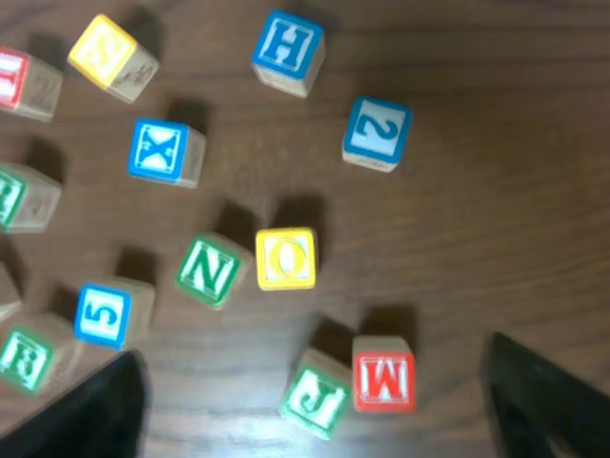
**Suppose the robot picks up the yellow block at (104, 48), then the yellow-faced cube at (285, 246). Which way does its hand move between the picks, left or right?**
Right

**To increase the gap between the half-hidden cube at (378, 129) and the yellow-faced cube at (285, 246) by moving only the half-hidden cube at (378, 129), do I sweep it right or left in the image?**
Right

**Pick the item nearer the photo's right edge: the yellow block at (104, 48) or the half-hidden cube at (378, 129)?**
The half-hidden cube

